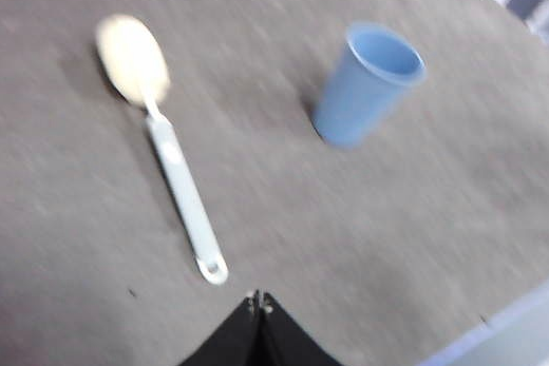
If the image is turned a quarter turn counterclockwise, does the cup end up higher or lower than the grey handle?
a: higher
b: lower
a
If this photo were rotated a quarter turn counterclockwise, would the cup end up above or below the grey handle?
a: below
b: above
b
